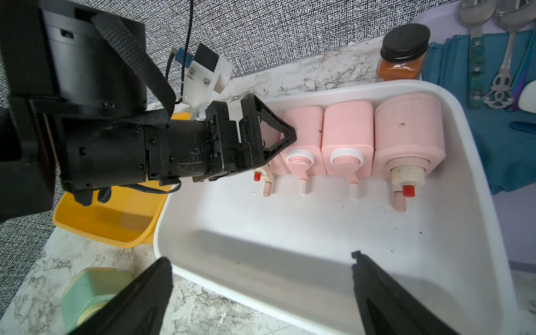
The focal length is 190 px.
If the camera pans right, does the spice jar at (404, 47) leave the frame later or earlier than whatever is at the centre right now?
Later
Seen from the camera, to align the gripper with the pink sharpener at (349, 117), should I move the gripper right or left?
Right
